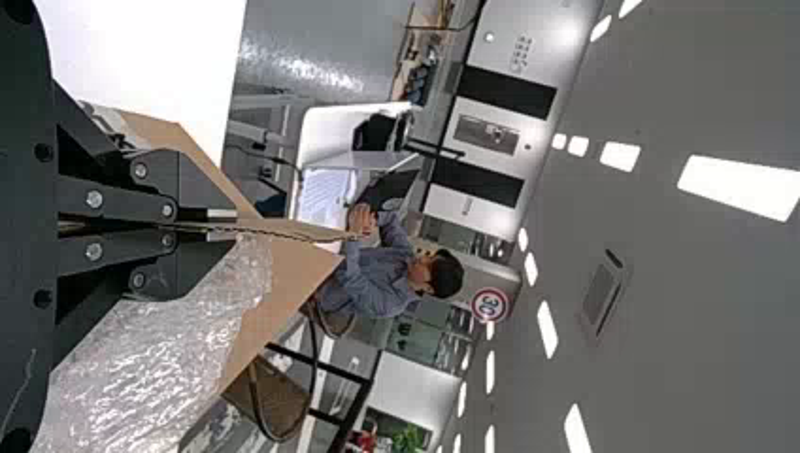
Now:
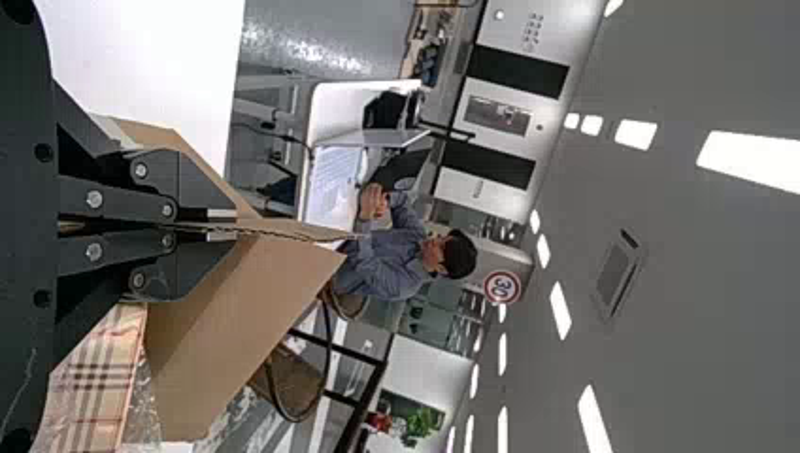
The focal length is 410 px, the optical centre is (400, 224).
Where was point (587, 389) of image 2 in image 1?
[573, 410]
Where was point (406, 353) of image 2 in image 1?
[394, 371]
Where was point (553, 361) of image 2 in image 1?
[541, 379]
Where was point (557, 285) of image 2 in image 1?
[544, 304]
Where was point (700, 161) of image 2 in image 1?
[681, 184]
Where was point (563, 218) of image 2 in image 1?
[550, 236]
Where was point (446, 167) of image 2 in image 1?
[435, 184]
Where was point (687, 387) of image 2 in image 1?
[670, 407]
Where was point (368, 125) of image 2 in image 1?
[358, 147]
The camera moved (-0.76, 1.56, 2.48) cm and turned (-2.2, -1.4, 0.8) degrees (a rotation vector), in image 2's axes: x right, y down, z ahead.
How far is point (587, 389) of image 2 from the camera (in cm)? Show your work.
In image 1: (573, 410)
Lens distortion: small
Without the rotation = (573, 410) rotated by (2.2, 1.4, -0.8) degrees = (584, 391)
Disparity in x = 584 - 587 = -3 px, too small to triangulate
Depth ≈ 391.0 cm
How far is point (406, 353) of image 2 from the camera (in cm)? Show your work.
In image 1: (394, 371)
Lens distortion: small
Without the rotation = (394, 371) rotated by (2.2, 1.4, -0.8) degrees = (406, 353)
Disparity in x = 406 - 406 = 0 px, too small to triangulate
Depth ≈ 1159.8 cm
